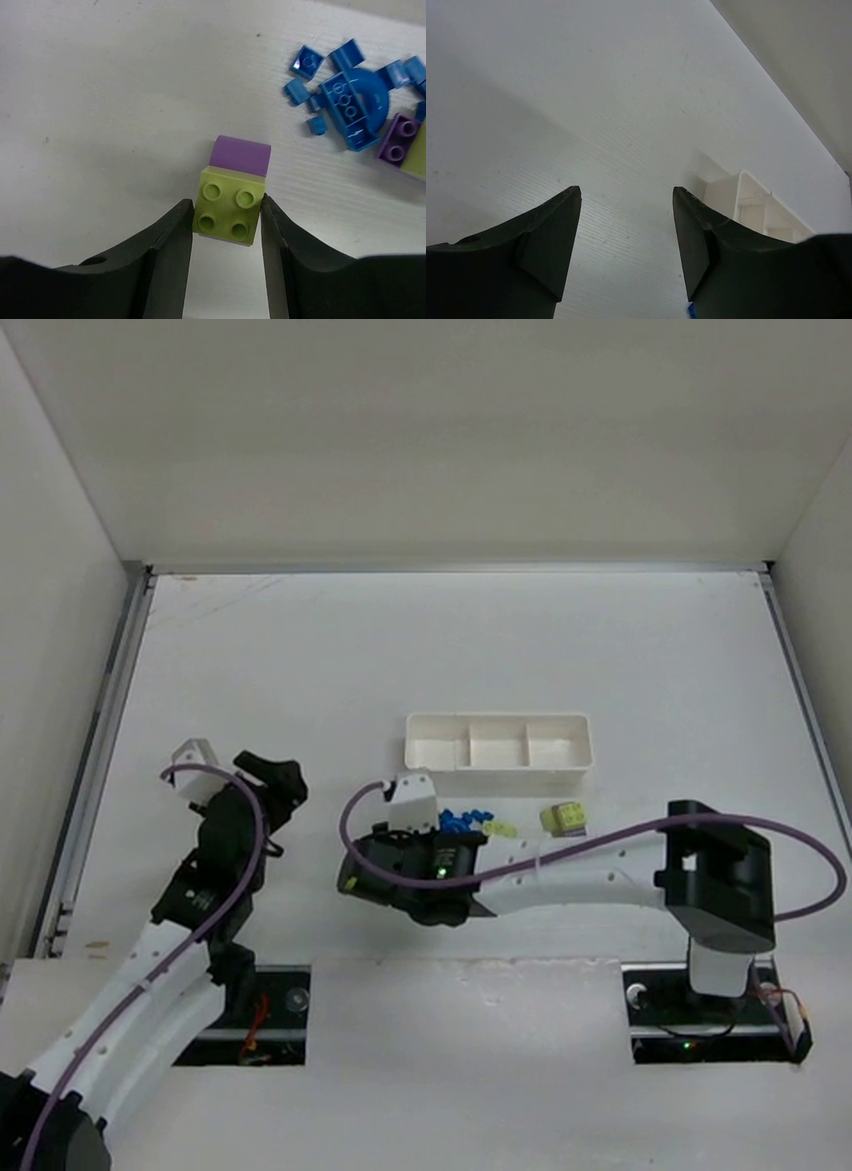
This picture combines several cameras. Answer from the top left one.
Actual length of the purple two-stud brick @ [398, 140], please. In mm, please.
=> 29mm
